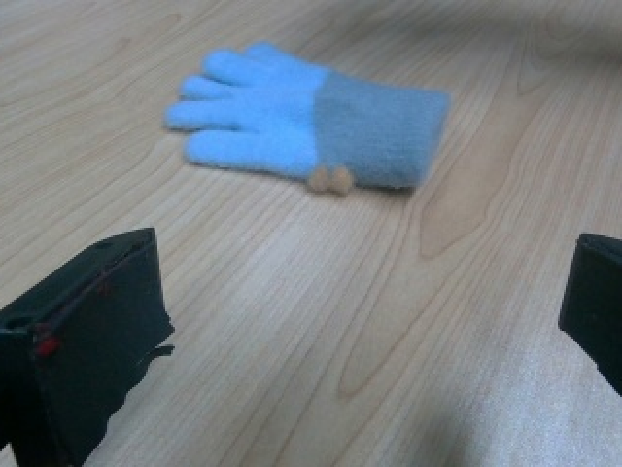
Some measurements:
distance from camera to the spot at pixel [426, 306] (centimetres):
13.8
the spot at pixel [484, 353] distance from lens (centimetres):
12.7
camera depth of the spot at pixel [578, 170] (centimetres):
18.2
est. distance the spot at pixel [426, 306] to the spot at pixel [578, 170] (centimetres):
10.4
